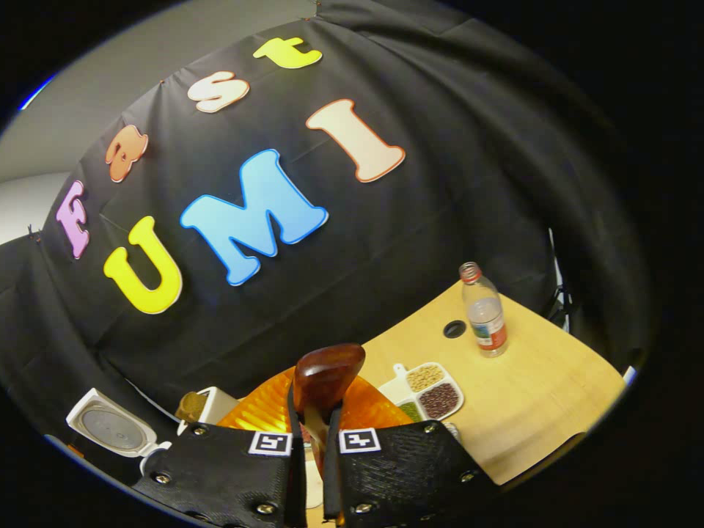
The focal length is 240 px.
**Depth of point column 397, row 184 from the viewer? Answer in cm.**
Around 60.8 centimetres

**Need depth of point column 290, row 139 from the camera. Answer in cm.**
Around 54.5 centimetres

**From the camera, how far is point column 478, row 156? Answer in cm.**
Around 55.1 centimetres

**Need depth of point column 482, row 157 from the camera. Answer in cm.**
Around 54.8 centimetres

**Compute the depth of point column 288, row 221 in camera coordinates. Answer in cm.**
Around 59.0 centimetres

